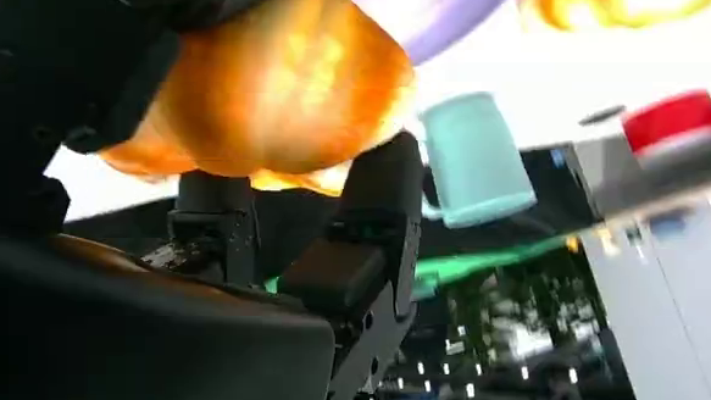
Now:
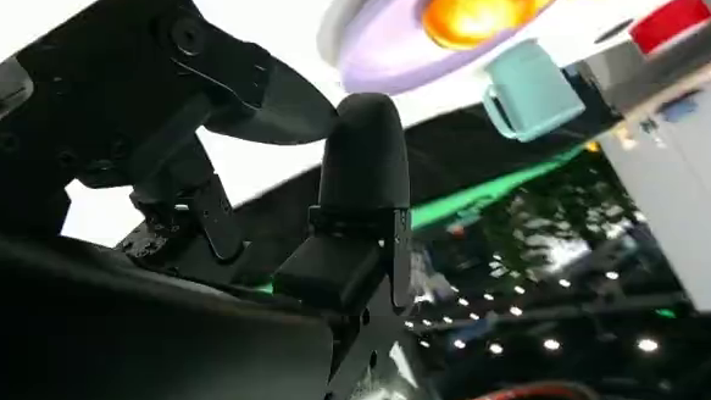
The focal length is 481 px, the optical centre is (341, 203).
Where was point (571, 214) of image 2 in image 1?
[541, 305]
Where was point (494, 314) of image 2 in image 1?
[448, 388]
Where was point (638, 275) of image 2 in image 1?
[599, 381]
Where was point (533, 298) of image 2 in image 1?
[489, 381]
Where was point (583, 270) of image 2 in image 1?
[544, 364]
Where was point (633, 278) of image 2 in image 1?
[594, 384]
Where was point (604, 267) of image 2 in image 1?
[567, 365]
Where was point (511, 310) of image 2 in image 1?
[466, 387]
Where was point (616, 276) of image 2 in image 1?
[576, 378]
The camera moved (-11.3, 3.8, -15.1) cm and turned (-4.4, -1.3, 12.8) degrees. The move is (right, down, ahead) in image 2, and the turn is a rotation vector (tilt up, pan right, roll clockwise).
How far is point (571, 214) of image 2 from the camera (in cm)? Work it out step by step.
Match in image 1: (541, 305)
Lens distortion: small
Without the rotation = (541, 305) rotated by (4.4, 1.3, -12.8) degrees = (565, 220)
Parallax in x = 565 - 571 = -6 px, too small to triangulate
Depth: about 425.9 cm
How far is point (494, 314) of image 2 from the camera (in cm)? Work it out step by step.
Match in image 1: (448, 388)
Lens distortion: small
Without the rotation = (448, 388) rotated by (4.4, 1.3, -12.8) degrees = (490, 319)
Parallax in y = 319 - 314 = 5 px, too small to triangulate
Depth: about 486.0 cm
